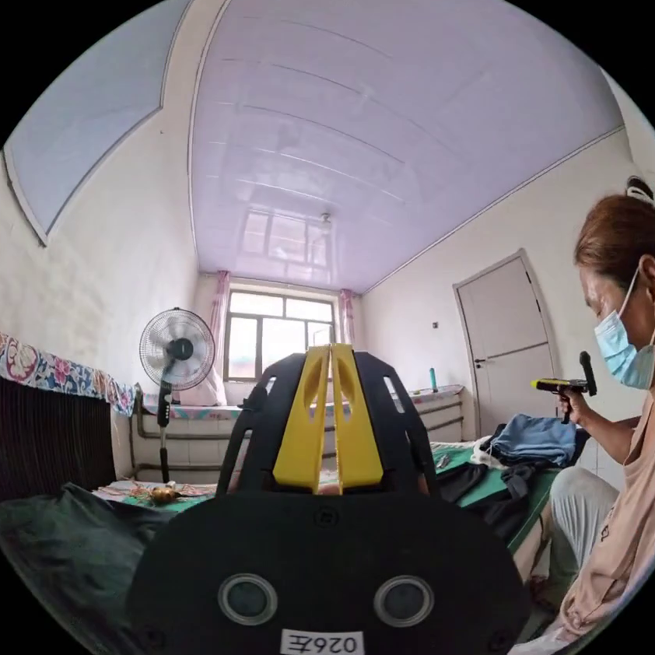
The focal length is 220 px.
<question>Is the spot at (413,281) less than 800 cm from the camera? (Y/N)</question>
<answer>Y</answer>
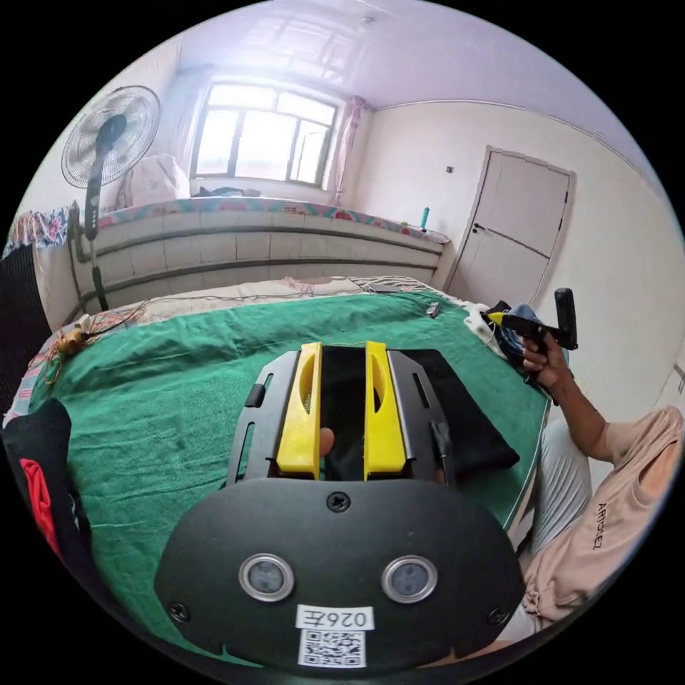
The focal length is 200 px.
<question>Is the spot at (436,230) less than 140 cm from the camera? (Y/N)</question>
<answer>N</answer>
